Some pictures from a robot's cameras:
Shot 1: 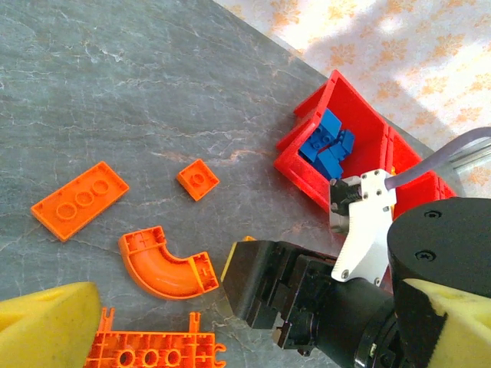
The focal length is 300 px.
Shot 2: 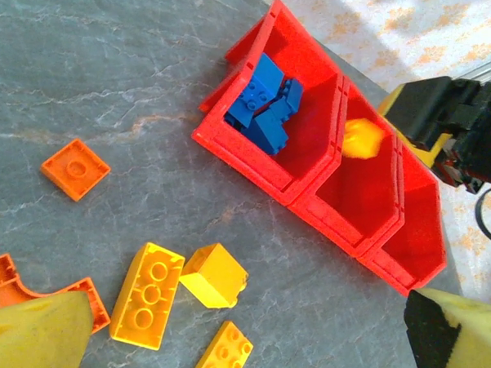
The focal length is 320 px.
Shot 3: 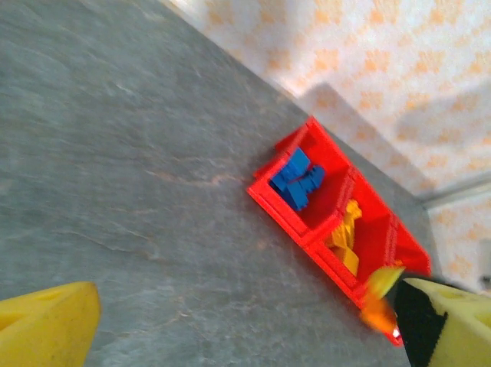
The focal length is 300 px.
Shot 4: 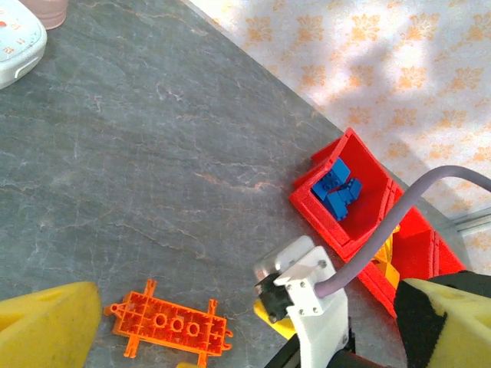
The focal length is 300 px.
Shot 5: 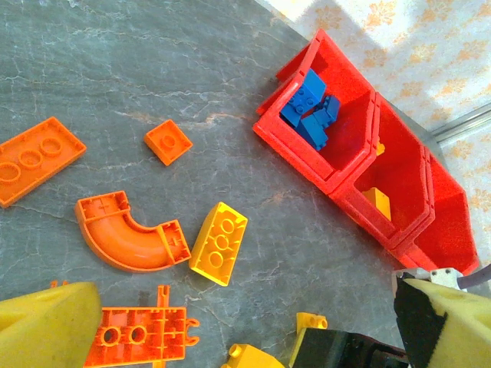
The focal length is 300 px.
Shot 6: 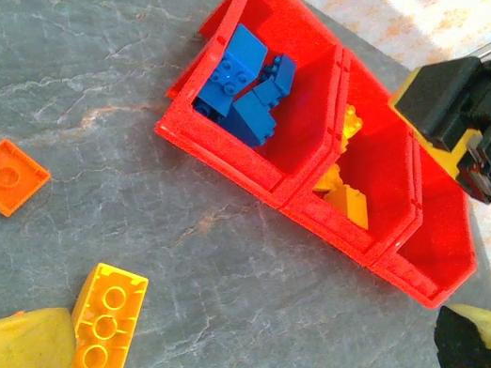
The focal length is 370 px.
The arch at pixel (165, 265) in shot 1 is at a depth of 25 cm.
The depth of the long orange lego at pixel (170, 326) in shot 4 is 25 cm.
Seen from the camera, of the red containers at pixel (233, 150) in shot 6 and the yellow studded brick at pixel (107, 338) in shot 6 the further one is the red containers.
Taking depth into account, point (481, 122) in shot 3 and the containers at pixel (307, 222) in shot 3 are 51 cm apart.
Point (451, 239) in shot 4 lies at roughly 77 cm from the camera.
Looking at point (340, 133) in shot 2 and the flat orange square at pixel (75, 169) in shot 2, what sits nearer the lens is the flat orange square at pixel (75, 169) in shot 2.
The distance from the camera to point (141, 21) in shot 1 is 36 cm.
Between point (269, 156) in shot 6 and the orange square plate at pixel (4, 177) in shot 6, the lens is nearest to the orange square plate at pixel (4, 177) in shot 6.
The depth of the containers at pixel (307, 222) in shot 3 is 47 cm.
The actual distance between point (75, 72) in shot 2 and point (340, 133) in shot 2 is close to 25 cm.
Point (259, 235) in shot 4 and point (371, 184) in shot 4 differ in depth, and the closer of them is point (259, 235) in shot 4.
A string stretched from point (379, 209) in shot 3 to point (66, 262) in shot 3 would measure 49 cm.
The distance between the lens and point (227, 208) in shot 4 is 38 cm.
